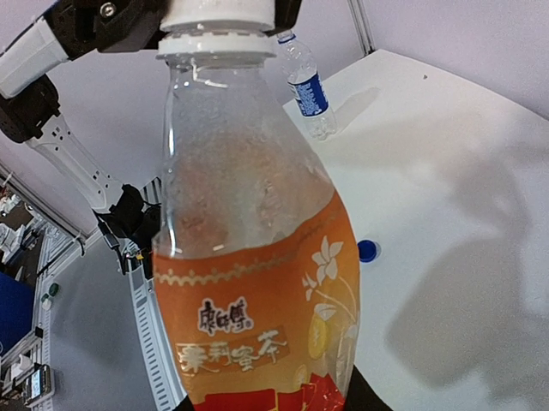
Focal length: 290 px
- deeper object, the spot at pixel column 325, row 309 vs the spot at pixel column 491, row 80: The spot at pixel column 491, row 80
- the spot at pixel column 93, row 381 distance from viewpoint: 0.425 m
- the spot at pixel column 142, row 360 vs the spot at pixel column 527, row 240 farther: The spot at pixel column 142, row 360
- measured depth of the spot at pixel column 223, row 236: 0.053 m
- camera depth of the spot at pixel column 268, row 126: 0.066 m
